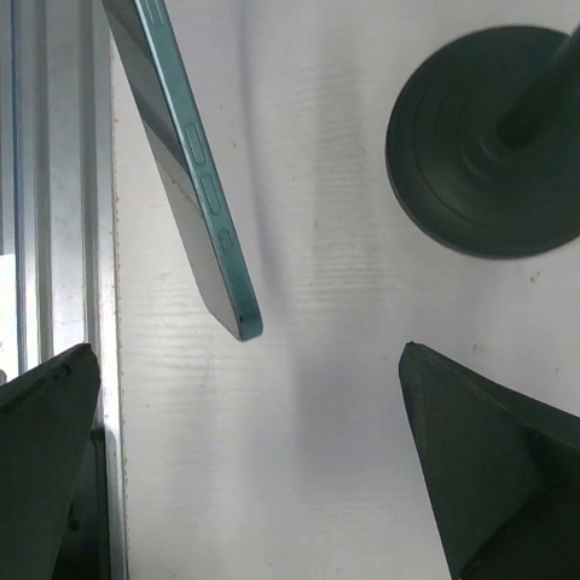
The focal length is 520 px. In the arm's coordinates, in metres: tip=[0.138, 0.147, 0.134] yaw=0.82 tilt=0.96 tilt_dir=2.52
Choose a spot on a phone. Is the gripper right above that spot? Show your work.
Phone: pixel (149, 36)
Where the gripper would land: (295, 344)
Gap right in the picture ≈ -0.023 m
Gap up in the picture ≈ 0.083 m
Picture right, in the arm's axes = (cos(yaw), sin(yaw)) = (cos(0.82), sin(0.82)) = (0.682, 0.731)
Picture up, in the arm's axes = (-sin(yaw), cos(yaw)) = (-0.731, 0.682)
Move = gap right * picture right + gap up * picture up = -0.023 * (0.682, 0.731) + 0.083 * (-0.731, 0.682) = (-0.076, 0.040) m
Target = tip + move = (0.138, 0.147) + (-0.076, 0.040) = (0.062, 0.187) m
Distance to move = sqrt((-0.076)^2 + 0.040^2) = 0.086 m
Lined up (within 0.02 m)? 0.086 >= 0.02, so no
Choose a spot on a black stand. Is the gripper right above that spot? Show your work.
Black stand: pixel (511, 139)
Where the gripper would land: (295, 344)
Gap right in the picture ≈ 0.100 m
Gap up in the picture ≈ 0.092 m
Picture right, in the arm's axes = (cos(yaw), sin(yaw)) = (cos(0.82), sin(0.82)) = (0.682, 0.731)
Picture up, in the arm's axes = (-sin(yaw), cos(yaw)) = (-0.731, 0.682)
Move = gap right * picture right + gap up * picture up = 0.100 * (0.682, 0.731) + 0.092 * (-0.731, 0.682) = (0.001, 0.136) m
Target = tip + move = (0.138, 0.147) + (0.001, 0.136) = (0.139, 0.283) m
Distance to move = sqrt(0.001^2 + 0.136^2) = 0.136 m
Lined up (within 0.02 m)? 0.136 >= 0.02, so no
